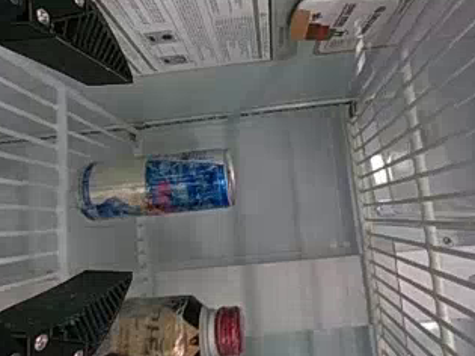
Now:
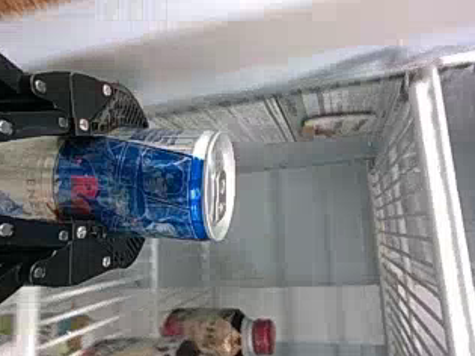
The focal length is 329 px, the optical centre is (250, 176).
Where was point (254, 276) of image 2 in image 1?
[205, 255]
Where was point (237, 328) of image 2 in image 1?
[193, 322]
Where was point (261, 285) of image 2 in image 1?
[216, 265]
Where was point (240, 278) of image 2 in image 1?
[188, 258]
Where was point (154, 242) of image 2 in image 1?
[61, 203]
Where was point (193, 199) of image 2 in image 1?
moved
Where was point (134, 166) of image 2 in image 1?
moved
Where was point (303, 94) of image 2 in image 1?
out of view
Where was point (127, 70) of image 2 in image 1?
out of view
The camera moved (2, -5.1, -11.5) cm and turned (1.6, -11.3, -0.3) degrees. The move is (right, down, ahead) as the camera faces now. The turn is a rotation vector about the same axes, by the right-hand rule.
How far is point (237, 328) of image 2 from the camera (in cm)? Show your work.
Match in image 1: (193, 322)
Lens distortion: small
Corrected for the turn = (193, 322) rotated by (-1.6, 11.3, 0.3) degrees = (257, 331)
Shift in x = 257 − 237 = 20 px
Pixels from centre = 257 − 250 = 7 px
Depth = (focal length × move right − pixels from centre × move ahead) ÷ shift = (329 × 2 − 7 × (-11.5)) ÷ 20 = (658 − (-80.5)) ÷ 20 = 738.5 ÷ 20 = 36.9 cm
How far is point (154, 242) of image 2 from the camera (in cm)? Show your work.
Match in image 1: (61, 203)
Lens distortion: small
Corrected for the turn = (61, 203) rotated by (-1.6, 11.3, 0.3) degrees = (139, 209)
Shift in y = 209 − 242 = -33 px
Pixels from centre = 209 − 176 = 33 px
Depth = (focal length × move down − pixels from centre × move ahead) ÷ shift = (329 × (-5.1) − 33 × (-11.5)) ÷ (-33) = (-1677.9 − (-379.5)) ÷ (-33) = -1298.4 ÷ (-33) = 39.3 cm
